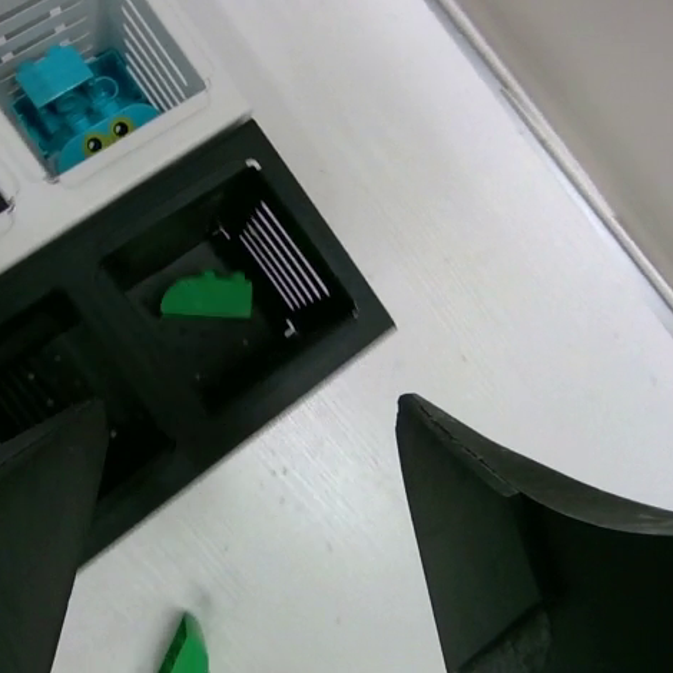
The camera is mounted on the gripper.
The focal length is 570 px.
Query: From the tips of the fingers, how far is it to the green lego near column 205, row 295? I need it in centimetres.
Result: Estimated at 18.4 cm.
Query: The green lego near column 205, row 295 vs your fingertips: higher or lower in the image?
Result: In the image, the green lego near column 205, row 295 appears higher than the fingertips.
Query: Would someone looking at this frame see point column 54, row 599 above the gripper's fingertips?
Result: No.
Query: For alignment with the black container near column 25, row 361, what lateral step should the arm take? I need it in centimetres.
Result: Maybe 12.9 cm left.
